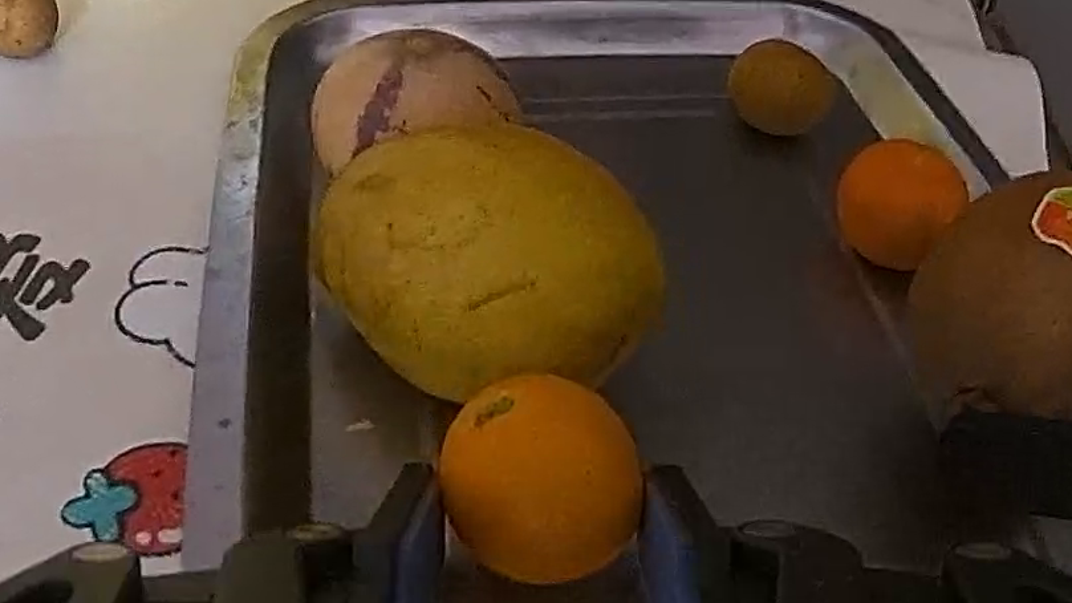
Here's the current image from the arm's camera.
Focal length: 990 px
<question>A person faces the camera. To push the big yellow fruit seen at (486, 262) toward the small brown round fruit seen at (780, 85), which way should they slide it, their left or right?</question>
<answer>left</answer>
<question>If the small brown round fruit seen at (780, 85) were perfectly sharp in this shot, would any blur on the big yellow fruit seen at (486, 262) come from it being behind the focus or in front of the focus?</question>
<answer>in front of the focus</answer>
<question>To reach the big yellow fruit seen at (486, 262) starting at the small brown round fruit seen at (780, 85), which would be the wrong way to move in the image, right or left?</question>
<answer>right</answer>
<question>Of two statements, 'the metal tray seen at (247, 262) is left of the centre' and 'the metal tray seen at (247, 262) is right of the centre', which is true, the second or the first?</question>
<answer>the first</answer>
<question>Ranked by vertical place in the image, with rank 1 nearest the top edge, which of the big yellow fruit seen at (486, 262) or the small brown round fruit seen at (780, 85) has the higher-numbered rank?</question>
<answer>the big yellow fruit</answer>
